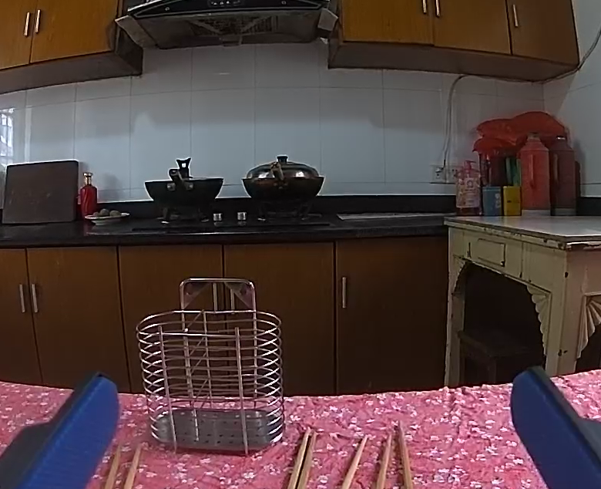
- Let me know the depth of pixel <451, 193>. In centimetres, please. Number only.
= 205.5
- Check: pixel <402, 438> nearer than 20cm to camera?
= no
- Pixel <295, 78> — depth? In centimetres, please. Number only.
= 198.1
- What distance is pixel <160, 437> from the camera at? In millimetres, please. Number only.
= 433
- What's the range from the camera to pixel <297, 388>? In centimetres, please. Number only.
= 156.5
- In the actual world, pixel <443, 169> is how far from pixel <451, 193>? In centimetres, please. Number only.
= 11.8
